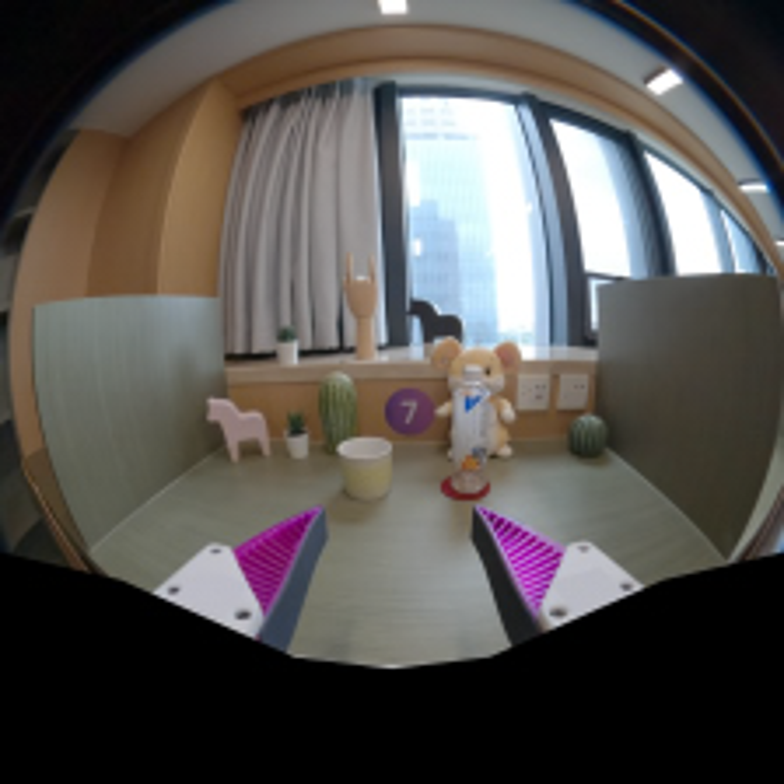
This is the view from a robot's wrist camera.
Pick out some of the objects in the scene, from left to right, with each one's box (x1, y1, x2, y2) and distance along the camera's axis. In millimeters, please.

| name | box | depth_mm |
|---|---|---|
| pink horse figurine | [206, 399, 270, 462] | 640 |
| gray curtain | [220, 80, 385, 354] | 902 |
| small potted plant | [276, 326, 298, 364] | 740 |
| small potted plant | [287, 410, 308, 458] | 676 |
| green cactus | [318, 371, 357, 455] | 652 |
| yellow cup | [336, 438, 392, 500] | 480 |
| wooden hand model | [343, 256, 378, 360] | 778 |
| black horse figurine | [410, 298, 462, 343] | 742 |
| mouse plush toy | [430, 336, 522, 458] | 639 |
| clear plastic bottle | [452, 364, 490, 494] | 465 |
| round green cactus | [567, 413, 609, 458] | 569 |

